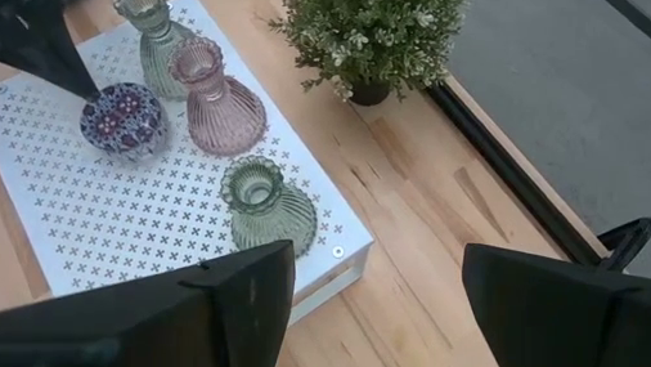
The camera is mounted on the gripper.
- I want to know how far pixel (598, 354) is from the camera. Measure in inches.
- 2.6in.
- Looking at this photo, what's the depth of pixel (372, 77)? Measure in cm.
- 42.8cm.
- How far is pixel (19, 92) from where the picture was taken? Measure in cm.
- 39.6cm.
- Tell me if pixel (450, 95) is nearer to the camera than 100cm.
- Yep.
